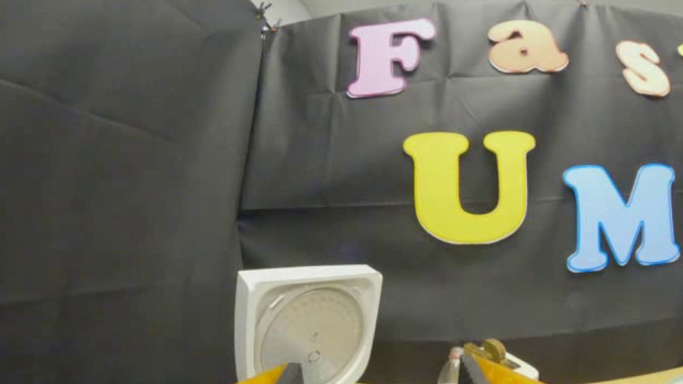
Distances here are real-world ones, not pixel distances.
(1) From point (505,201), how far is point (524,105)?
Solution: 331 mm
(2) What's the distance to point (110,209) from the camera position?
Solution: It's 638 mm away.
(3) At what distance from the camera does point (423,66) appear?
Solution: Depth: 1025 mm.
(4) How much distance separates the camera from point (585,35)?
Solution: Close to 844 mm.
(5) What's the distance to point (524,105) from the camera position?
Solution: It's 875 mm away.
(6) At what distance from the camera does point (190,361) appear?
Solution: That's 770 mm.
